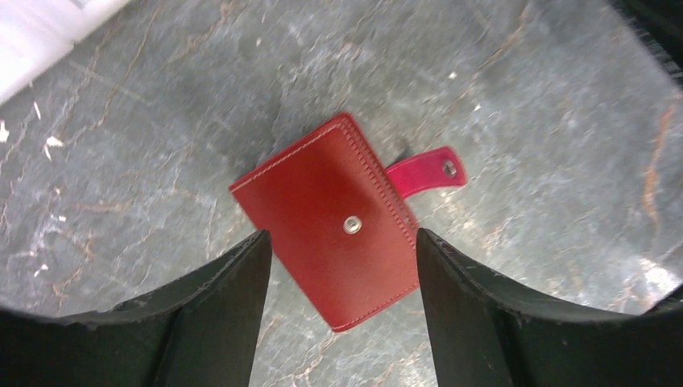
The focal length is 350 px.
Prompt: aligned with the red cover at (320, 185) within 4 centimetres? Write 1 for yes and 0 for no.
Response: 1

